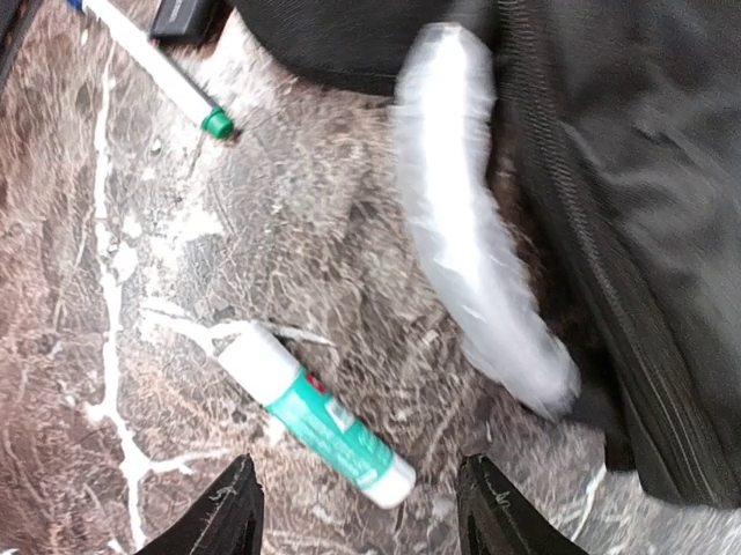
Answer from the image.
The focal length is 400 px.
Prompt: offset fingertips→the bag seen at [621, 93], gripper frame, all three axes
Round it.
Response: 7 centimetres right, 10 centimetres up and 4 centimetres forward in the hand's frame.

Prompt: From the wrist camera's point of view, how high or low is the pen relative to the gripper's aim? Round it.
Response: Shift 9 centimetres up to line up.

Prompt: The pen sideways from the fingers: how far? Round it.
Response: I'd say 5 centimetres left.

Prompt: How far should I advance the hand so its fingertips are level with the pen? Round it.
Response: Roughly 7 centimetres.

